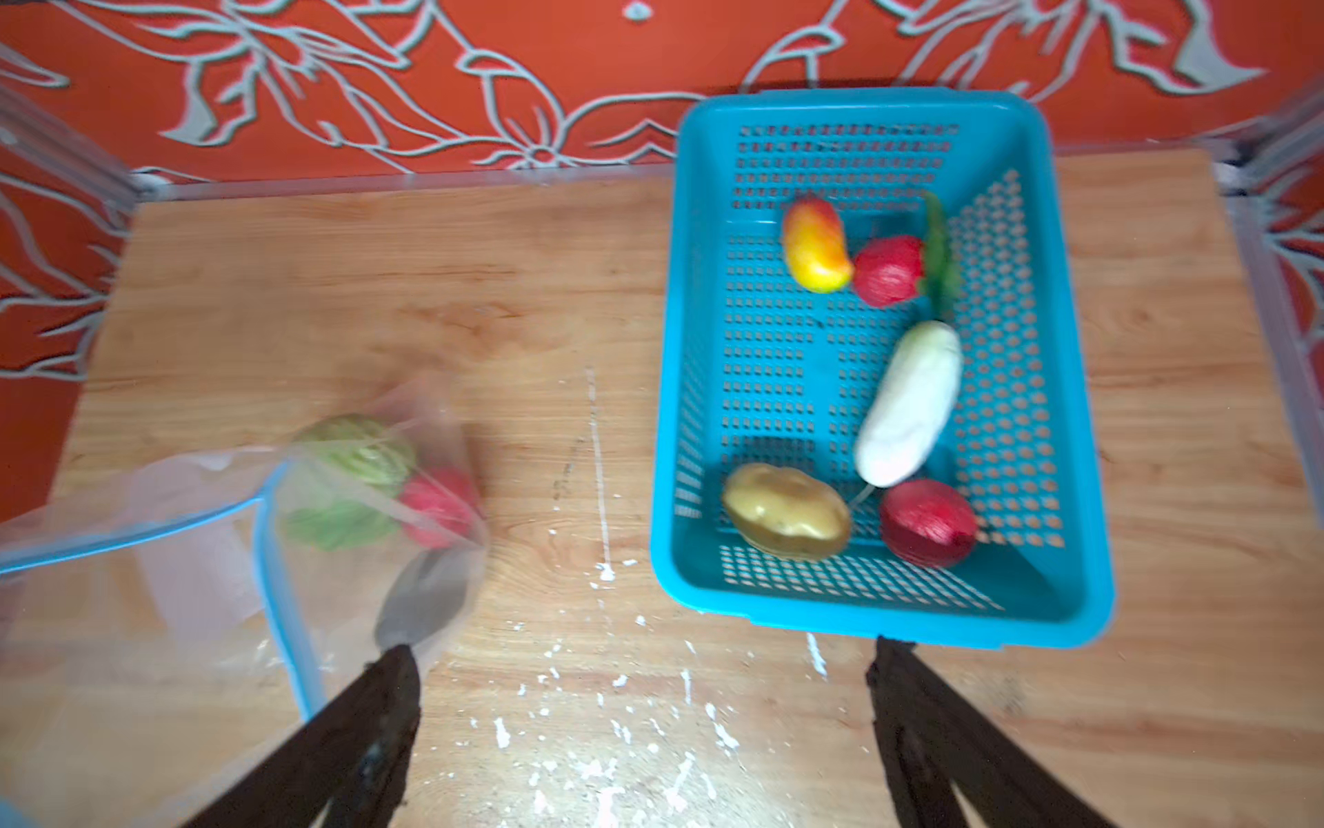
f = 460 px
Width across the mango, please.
5.1 centimeters
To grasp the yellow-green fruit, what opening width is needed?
6.3 centimeters
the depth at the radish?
34.8 centimeters
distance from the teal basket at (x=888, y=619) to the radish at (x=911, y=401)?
15.4 centimeters
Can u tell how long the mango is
7.9 centimeters
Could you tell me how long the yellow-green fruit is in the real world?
9.3 centimeters
